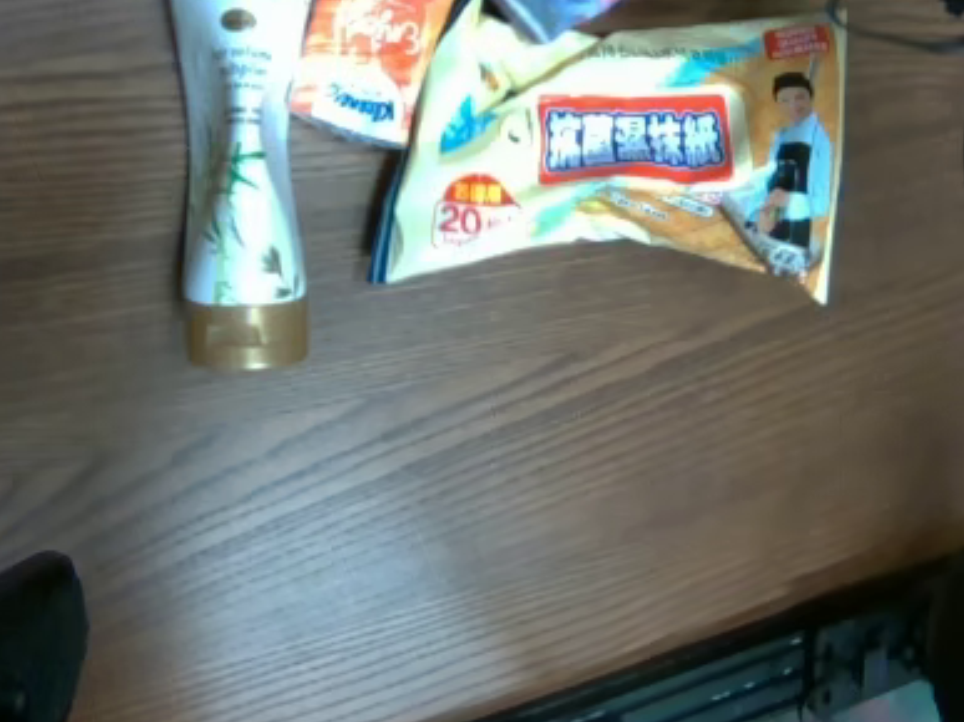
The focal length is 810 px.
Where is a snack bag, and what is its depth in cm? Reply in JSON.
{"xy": [648, 138], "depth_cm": 35.0}
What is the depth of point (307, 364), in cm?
37.3
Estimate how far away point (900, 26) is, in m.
0.431
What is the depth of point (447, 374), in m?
0.397
